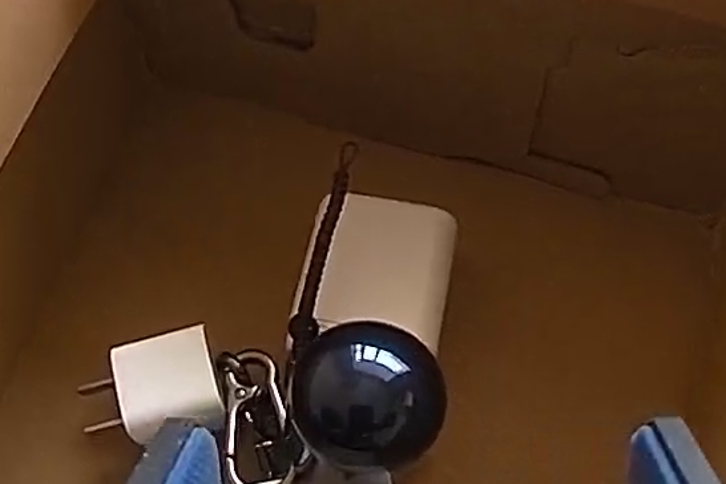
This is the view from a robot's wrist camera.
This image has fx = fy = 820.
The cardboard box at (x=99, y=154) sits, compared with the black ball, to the left in the photo.
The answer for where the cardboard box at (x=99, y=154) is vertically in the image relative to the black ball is up.
